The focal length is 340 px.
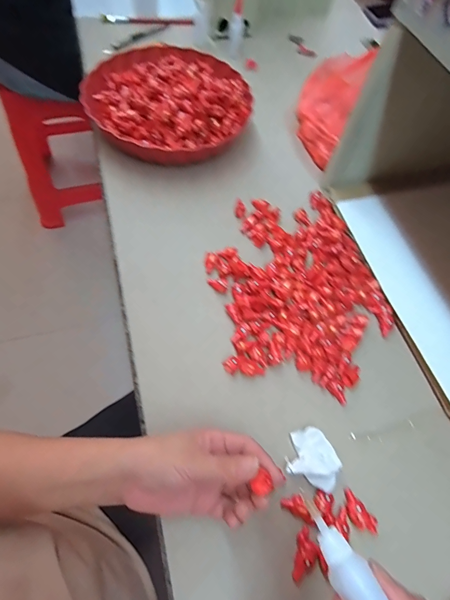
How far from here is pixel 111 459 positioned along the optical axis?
289 mm

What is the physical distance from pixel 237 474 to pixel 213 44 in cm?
78.5

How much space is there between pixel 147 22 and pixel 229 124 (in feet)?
1.343

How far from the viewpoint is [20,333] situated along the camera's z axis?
103.0 centimetres

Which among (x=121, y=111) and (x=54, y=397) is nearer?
(x=121, y=111)

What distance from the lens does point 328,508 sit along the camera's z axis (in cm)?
31.0

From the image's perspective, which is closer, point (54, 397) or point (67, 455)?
point (67, 455)

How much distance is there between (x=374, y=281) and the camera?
0.427 m

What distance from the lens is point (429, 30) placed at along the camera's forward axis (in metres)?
0.298

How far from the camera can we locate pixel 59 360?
1115 millimetres

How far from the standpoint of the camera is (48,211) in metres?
1.275

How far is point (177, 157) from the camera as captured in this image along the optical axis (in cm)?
47.6

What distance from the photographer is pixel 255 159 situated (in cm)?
54.9

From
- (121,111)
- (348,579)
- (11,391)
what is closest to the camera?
(348,579)

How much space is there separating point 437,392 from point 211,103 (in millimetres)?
480

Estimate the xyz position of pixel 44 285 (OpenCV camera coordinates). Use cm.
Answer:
(-53.3, -4.2, 100.8)

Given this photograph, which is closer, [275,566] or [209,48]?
[275,566]

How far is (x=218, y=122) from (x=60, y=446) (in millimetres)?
464

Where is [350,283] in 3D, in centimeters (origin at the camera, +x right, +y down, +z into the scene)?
(15.8, -2.1, 42.9)

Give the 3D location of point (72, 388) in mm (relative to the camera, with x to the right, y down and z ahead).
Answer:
(-515, 300, 1149)

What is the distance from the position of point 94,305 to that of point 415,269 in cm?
97.2

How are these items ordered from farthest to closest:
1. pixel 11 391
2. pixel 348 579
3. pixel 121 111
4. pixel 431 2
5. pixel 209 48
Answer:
pixel 11 391, pixel 209 48, pixel 121 111, pixel 431 2, pixel 348 579

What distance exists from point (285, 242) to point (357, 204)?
0.417ft
